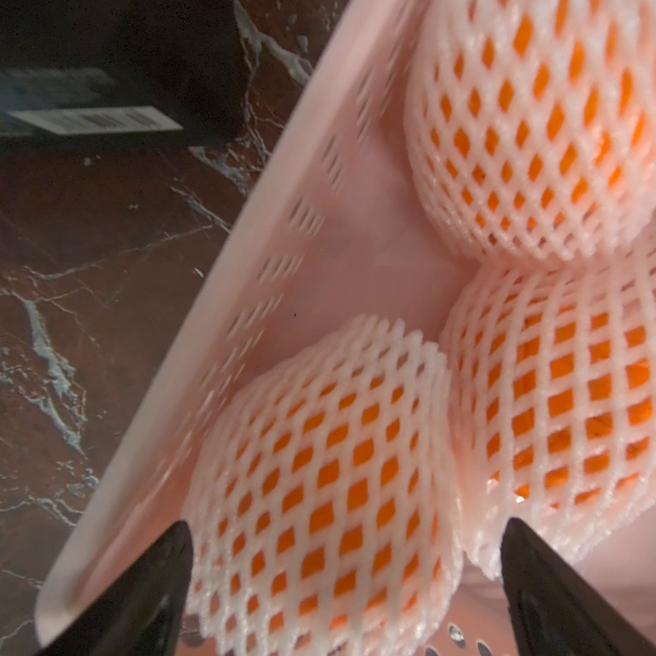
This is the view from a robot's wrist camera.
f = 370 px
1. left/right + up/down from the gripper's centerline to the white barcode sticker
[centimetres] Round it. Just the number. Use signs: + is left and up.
7, 9
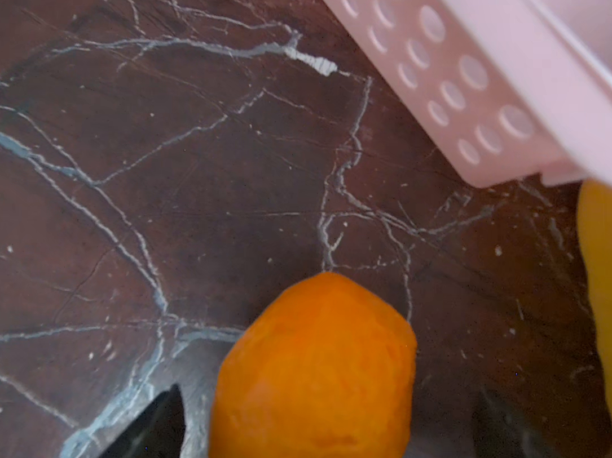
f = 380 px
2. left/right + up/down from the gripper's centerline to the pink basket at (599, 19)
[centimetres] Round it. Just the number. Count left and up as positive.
-11, 8
